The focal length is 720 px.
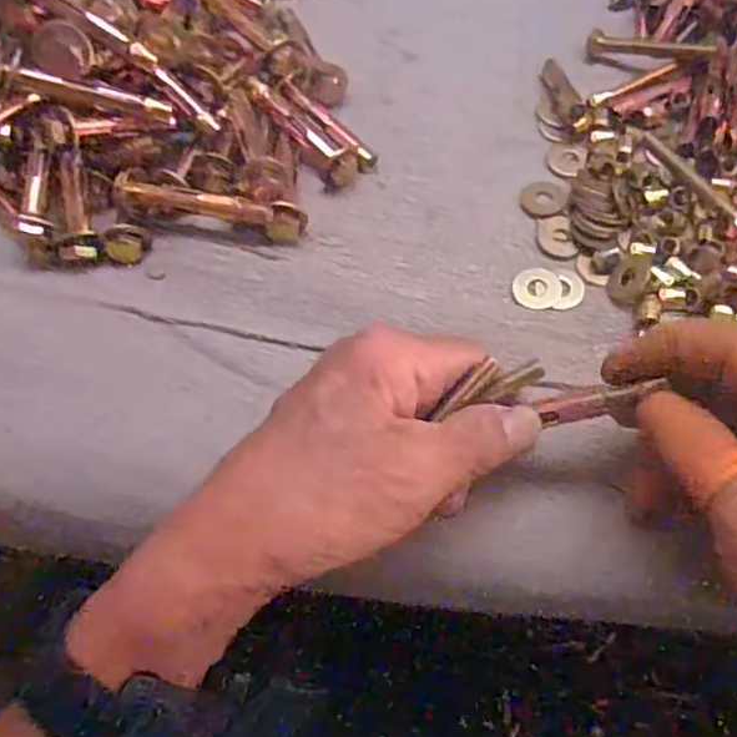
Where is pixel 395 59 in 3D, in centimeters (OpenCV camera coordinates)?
(1.7, -15.7, 35.9)

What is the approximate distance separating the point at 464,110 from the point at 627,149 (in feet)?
0.267

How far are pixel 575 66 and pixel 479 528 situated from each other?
235 mm

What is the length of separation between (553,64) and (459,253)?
12.2 cm

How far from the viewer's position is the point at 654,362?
0.707 ft

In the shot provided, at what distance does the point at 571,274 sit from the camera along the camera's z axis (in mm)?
300

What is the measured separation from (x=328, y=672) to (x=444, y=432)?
4.39 inches

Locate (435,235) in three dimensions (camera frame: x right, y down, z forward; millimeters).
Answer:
(33, -60, 315)

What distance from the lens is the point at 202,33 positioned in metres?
0.340

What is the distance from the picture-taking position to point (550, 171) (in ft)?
1.064

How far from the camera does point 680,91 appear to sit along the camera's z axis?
0.328 meters

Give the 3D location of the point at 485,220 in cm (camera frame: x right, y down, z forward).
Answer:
(5.6, -6.8, 31.7)

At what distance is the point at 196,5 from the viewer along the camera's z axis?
0.354m

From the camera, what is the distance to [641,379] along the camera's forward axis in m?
0.221

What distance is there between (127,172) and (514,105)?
0.179 metres

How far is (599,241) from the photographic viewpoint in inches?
11.93

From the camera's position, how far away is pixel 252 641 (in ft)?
0.836
